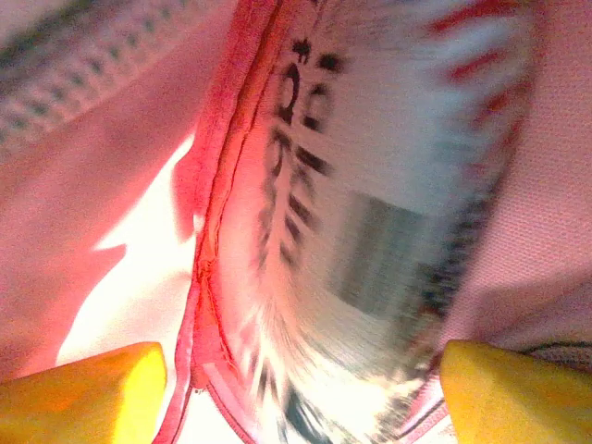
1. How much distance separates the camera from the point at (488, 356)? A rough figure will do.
8 cm
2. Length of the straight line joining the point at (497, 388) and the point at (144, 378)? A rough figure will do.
7 cm
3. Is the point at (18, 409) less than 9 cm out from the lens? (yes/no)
yes
